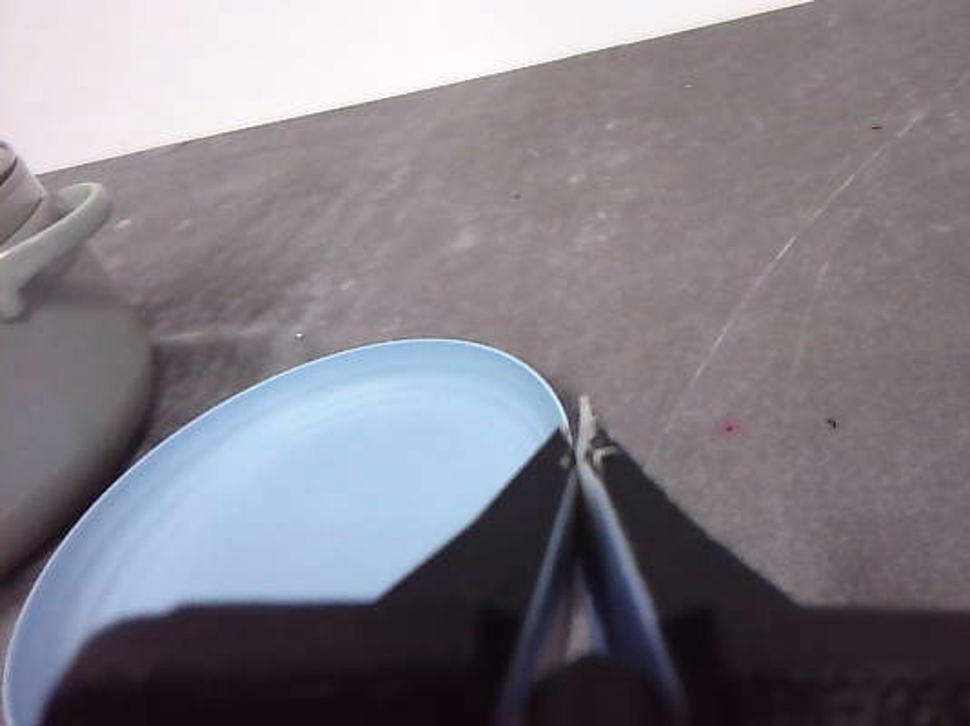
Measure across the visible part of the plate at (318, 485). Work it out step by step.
True size ≈ 19.8 cm
Edges: (29, 597), (557, 400)
Size in the image = √((557 − 29)² + (597 − 400)²) = 564 px
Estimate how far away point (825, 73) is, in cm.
58.0
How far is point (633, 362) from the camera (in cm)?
35.9
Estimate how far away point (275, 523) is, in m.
0.32
